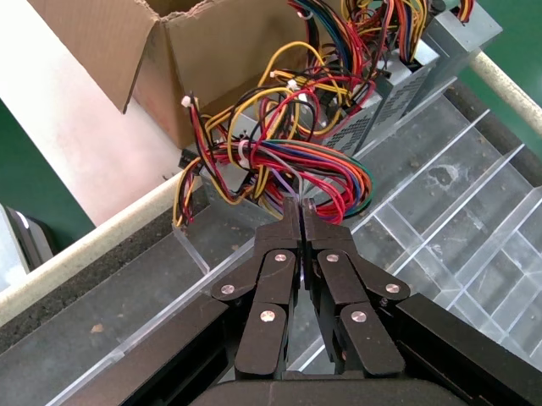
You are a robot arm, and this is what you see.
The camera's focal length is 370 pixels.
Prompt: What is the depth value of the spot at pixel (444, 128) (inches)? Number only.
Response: 25.1

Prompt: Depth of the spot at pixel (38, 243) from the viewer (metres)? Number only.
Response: 1.179

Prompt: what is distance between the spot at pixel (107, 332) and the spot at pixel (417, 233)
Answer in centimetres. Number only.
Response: 42.5

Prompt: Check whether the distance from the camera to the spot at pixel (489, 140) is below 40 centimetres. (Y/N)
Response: N.

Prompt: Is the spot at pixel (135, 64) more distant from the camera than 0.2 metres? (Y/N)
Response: Y.

